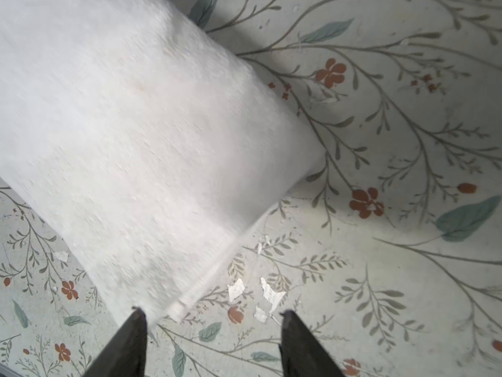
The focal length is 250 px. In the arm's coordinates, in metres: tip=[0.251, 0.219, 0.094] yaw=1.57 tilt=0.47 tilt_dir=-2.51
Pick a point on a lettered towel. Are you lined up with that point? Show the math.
Lettered towel: pixel (48, 69)
Spot straight below the gripper: (246, 246)
Gap right in the picture ≈ -0.103 m
Gap up in the picture ≈ 0.104 m
Picture right, in the arm's axes = (cos(yaw), sin(yaw)) = (cos(1.57), sin(1.57)) = (0.001, 1.000)
Picture up, in the arm's axes = (-sin(yaw), cos(yaw)) = (-1.000, 0.001)
Move = gap right · picture right + gap up · picture up = -0.103 · (0.001, 1.000) + 0.104 · (-1.000, 0.001) = (-0.104, -0.103) m
New position = tip + move = (0.251, 0.219) + (-0.104, -0.103) = (0.147, 0.116) m
Length of the move = √((-0.104)² + (-0.103)²) = 0.146 m
Lined up (within 0.02 m)? 0.146 ≥ 0.02, so no
